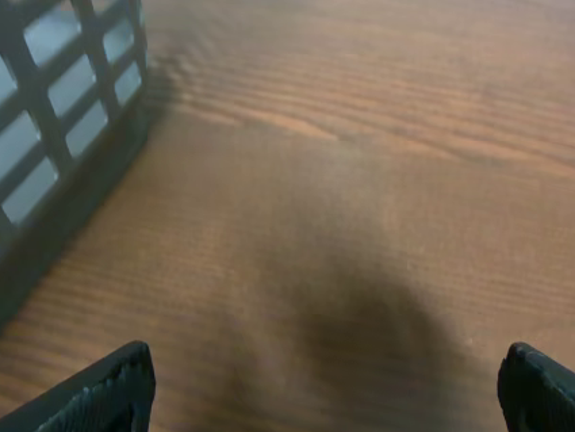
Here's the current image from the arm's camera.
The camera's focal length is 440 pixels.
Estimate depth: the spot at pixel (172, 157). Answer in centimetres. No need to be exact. 26 cm
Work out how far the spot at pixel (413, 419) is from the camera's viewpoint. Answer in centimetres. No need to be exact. 17 cm
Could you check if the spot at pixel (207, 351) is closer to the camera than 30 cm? yes
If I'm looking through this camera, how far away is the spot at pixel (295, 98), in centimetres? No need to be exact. 29 cm
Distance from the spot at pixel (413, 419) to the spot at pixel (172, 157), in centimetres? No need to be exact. 19 cm
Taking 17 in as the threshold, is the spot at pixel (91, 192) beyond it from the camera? no
